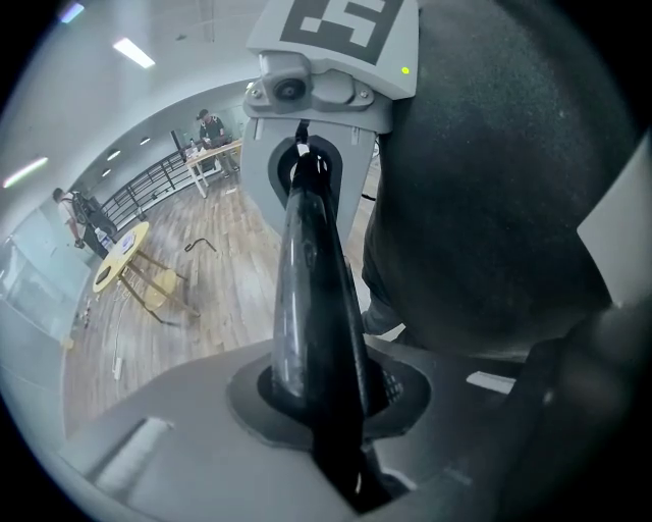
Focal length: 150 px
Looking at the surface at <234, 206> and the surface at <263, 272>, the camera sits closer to the surface at <263, 272>.
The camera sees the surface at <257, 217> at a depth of 5.7 feet.
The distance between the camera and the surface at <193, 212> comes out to 6.9 feet.
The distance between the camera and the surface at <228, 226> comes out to 5.6 feet.
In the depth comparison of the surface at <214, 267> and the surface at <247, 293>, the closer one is the surface at <247, 293>.
